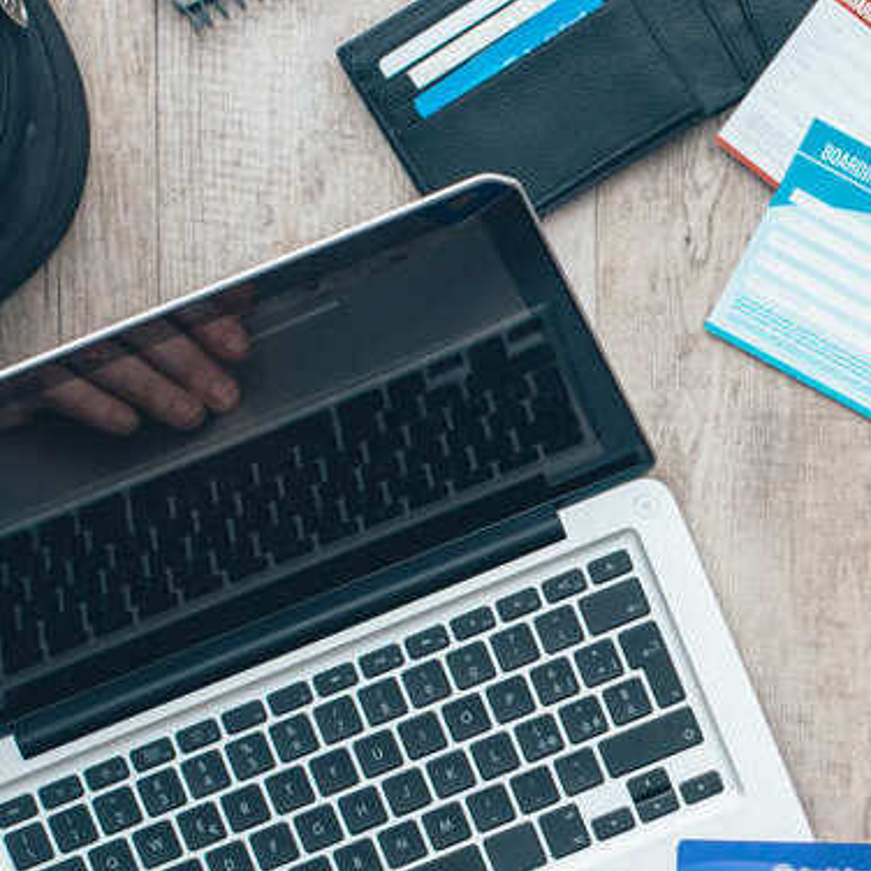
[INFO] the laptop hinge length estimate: 23 centimeters
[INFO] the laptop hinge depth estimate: 88 centimeters
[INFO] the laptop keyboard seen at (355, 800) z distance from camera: 88 centimeters
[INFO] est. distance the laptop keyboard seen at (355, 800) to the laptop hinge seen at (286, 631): 7 centimeters
